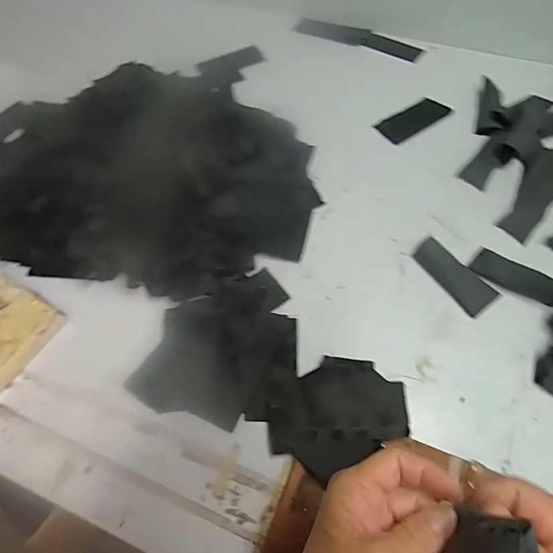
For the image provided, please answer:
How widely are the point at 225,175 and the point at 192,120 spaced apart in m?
0.079

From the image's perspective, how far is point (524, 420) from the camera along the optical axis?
1.423 feet

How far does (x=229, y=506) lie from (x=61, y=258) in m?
0.322

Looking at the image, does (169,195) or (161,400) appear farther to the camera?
(169,195)

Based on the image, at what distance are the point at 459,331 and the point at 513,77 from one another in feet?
1.598

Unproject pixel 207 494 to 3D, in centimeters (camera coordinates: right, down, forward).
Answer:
(-6.5, 20.6, 41.2)

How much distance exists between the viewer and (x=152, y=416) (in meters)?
0.451

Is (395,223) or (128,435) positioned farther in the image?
(395,223)

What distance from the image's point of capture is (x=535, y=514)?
0.245 meters

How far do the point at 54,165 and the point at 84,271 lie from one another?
126mm

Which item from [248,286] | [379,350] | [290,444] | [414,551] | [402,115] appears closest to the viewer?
[414,551]

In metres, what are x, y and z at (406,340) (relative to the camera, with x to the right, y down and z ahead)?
(0.144, 0.071, 0.484)

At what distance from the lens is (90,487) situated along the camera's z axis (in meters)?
0.418

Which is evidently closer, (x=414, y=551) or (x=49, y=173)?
(x=414, y=551)

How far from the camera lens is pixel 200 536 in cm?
39.5

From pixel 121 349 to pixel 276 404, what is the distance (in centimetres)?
18.7

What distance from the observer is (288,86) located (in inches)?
29.08

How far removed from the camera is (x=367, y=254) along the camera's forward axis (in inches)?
21.39

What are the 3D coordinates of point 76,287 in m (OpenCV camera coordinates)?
(-0.248, 0.014, 0.540)

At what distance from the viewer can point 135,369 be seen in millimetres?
479

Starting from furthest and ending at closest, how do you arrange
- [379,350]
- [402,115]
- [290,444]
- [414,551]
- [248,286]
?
1. [402,115]
2. [248,286]
3. [379,350]
4. [290,444]
5. [414,551]

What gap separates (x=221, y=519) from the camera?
400 millimetres

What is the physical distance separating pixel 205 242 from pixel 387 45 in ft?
1.778
